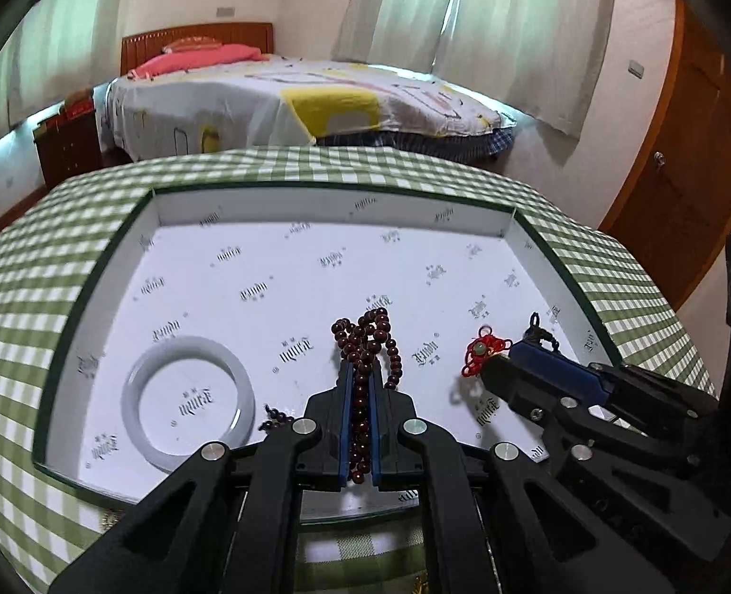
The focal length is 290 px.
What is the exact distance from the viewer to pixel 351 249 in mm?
211

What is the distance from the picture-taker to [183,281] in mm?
162

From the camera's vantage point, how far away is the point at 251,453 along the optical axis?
0.233ft

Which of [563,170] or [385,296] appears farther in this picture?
[563,170]

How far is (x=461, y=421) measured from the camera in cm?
13.5

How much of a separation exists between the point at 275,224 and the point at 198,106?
1.667 feet

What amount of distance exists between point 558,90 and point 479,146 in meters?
0.63

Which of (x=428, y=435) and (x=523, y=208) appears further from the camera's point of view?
(x=523, y=208)

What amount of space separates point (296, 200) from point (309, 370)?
0.439ft

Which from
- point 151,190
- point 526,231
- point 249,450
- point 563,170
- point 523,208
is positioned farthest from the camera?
point 563,170

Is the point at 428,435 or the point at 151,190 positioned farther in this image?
the point at 151,190

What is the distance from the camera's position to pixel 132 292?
146mm

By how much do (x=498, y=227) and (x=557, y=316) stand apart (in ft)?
0.35

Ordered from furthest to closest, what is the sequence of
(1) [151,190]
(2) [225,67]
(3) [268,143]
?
(2) [225,67] → (3) [268,143] → (1) [151,190]

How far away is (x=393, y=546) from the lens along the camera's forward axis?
89 mm

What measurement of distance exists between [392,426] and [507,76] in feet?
5.47

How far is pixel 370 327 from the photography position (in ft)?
0.46

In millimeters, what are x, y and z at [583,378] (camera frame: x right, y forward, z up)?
(96, 98, -36)

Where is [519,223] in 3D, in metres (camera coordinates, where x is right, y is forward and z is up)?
(0.147, 0.246, 0.070)

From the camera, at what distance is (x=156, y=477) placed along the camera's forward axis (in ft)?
0.28

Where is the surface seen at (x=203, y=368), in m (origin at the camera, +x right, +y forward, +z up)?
(-0.081, 0.128, -0.036)

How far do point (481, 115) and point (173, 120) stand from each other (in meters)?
1.15

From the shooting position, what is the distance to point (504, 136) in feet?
3.79
